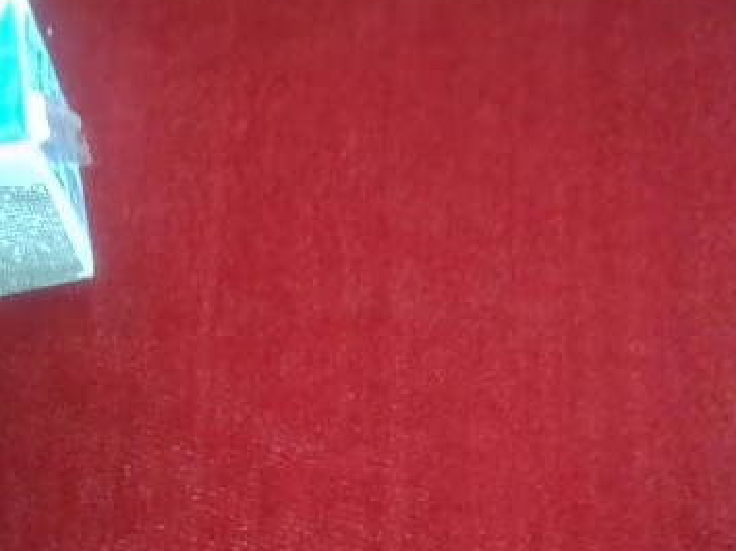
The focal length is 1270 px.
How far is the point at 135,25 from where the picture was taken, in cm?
45.0 cm.
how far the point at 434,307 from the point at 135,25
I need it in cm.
14.6 cm.
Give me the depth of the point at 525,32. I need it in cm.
46.0 cm.
